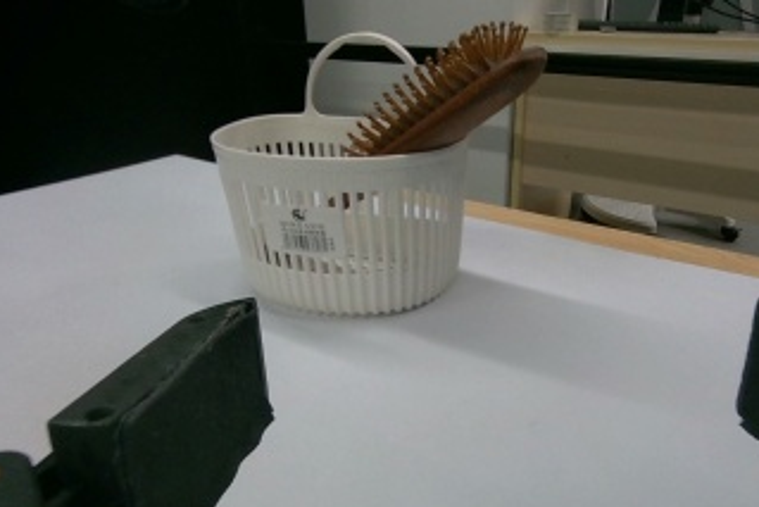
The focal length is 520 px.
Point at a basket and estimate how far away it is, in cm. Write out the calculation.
Pixel: (346, 220)
Edge pixels: (229, 210), (464, 150)
Apparent size = √((464 - 229)² + (210 - 150)²) = 243 px
True size ≈ 14.5 cm
Depth = focal length · true size / apparent size = 520 · 14.5 / 243 = 31.0 cm
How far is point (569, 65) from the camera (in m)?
1.067
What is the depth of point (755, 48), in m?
1.114
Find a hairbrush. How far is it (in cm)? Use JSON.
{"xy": [484, 70], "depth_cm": 25.8}
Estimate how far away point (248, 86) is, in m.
1.488
